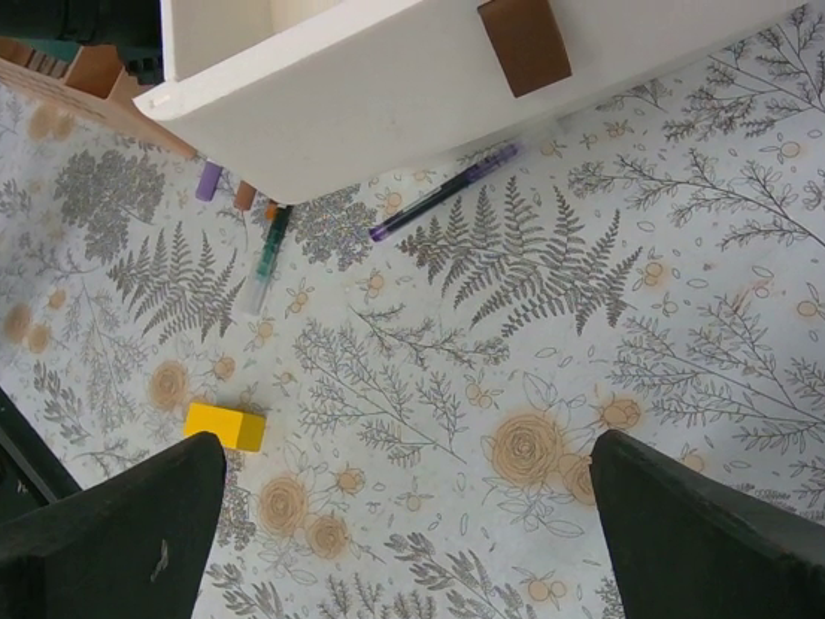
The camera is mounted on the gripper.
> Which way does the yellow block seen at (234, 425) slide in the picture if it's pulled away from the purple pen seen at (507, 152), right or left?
left
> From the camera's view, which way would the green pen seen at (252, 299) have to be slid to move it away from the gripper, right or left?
left
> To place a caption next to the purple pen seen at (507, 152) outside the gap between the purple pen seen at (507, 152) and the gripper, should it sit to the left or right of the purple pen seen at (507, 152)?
right
